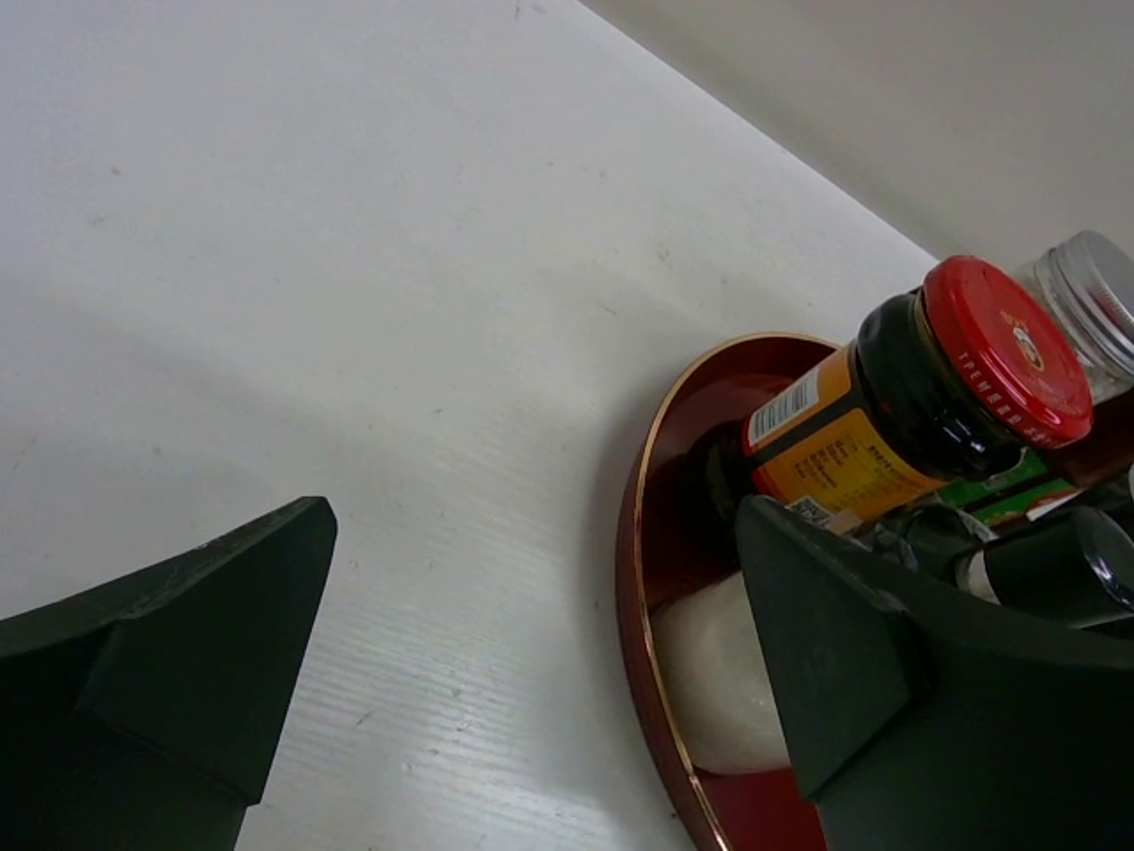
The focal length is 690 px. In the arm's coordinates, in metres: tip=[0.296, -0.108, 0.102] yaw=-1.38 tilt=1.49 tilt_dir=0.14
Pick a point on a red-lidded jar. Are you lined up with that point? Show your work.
Red-lidded jar: pixel (993, 355)
Spot straight below the gripper: (392, 629)
Error right in the picture ≈ 0.114 m
Error up in the picture ≈ 0.054 m
Picture right, in the arm's axes = (cos(yaw), sin(yaw)) = (cos(-1.38), sin(-1.38)) = (0.190, -0.982)
Picture up, in the arm's axes = (-sin(yaw), cos(yaw)) = (0.982, 0.190)
Move = error right × picture right + error up × picture up = 0.114 × (0.190, -0.982) + 0.054 × (0.982, 0.190) = (0.075, -0.102) m
New position = tip + move = (0.296, -0.108) + (0.075, -0.102) = (0.371, -0.210) m
Distance to move = √(0.075² + (-0.102)²) = 0.127 m
Lined up (within 0.02 m)? 0.127 ≥ 0.02, so no
